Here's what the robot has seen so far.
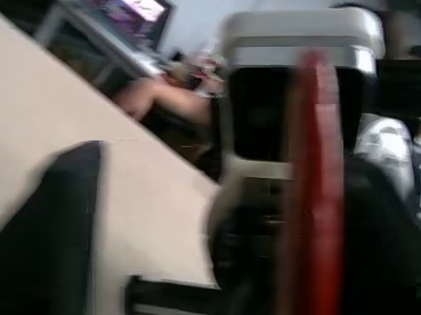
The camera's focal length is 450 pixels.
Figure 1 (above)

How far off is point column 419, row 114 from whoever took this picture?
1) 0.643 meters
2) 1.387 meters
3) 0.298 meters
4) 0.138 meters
4

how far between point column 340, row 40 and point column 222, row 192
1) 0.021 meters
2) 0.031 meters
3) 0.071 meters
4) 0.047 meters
3

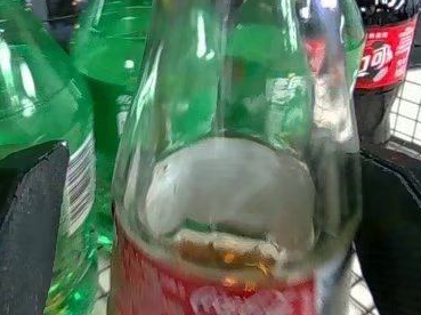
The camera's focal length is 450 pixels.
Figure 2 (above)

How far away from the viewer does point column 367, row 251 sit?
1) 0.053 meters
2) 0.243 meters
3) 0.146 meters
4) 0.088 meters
4

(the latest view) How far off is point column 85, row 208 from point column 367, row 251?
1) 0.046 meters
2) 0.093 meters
2

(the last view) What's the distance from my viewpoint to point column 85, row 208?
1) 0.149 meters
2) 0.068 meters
1

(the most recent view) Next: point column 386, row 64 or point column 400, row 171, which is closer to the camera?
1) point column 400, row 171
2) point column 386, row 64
1

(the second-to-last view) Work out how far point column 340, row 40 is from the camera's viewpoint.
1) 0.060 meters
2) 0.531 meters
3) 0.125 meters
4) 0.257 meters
3

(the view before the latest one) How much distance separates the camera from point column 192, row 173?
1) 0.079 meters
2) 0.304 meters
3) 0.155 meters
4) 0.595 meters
4

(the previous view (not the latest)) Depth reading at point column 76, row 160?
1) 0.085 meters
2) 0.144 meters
1

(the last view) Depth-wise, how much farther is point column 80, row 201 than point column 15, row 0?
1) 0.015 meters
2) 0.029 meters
2

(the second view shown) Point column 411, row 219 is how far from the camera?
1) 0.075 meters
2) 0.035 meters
1

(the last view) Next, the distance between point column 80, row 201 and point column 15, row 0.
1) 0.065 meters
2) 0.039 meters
1

